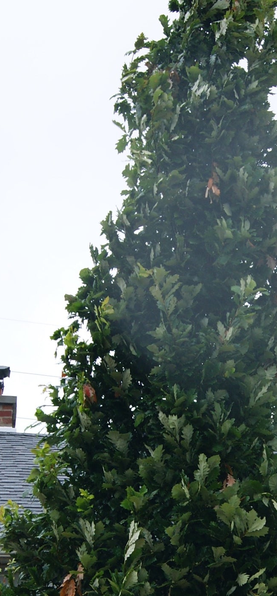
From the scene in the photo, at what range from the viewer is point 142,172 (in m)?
6.67

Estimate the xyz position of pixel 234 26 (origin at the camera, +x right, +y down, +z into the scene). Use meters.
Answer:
(0.63, -1.78, 6.72)

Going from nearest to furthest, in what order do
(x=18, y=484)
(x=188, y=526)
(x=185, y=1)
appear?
(x=188, y=526) < (x=185, y=1) < (x=18, y=484)

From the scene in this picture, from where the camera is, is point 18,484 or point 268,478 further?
point 18,484

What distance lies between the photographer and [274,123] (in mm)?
6731

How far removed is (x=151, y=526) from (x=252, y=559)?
623 mm

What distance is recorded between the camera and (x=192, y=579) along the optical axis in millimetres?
5804

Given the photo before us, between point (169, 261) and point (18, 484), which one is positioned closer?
point (169, 261)

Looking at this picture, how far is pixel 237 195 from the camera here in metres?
6.55

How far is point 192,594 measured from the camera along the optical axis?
579 centimetres

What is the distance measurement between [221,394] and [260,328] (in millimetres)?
510

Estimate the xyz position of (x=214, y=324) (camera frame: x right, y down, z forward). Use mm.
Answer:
(483, 167, 6429)

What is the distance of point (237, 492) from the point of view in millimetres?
5880

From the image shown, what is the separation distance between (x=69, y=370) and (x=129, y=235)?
3.14 ft

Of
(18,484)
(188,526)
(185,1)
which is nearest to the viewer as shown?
(188,526)

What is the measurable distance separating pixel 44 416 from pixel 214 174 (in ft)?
6.25

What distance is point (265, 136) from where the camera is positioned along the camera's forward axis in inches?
266

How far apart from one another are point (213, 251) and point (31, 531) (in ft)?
6.93

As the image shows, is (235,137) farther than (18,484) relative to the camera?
No

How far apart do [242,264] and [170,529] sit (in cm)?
183

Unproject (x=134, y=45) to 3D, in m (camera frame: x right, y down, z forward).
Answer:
(-0.03, -1.76, 7.14)

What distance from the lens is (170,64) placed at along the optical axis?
7.00 meters

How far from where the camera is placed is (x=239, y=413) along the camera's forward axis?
6.25 meters
